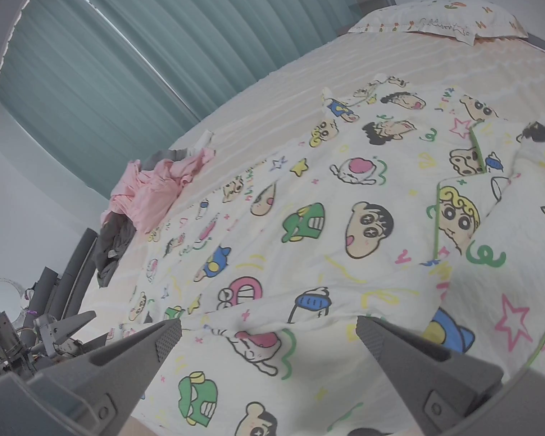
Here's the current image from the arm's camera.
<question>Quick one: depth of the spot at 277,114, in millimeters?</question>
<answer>~401 millimeters</answer>
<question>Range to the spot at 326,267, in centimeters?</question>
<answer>~13.4 centimeters</answer>
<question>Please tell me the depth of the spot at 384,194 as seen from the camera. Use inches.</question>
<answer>~5.8 inches</answer>
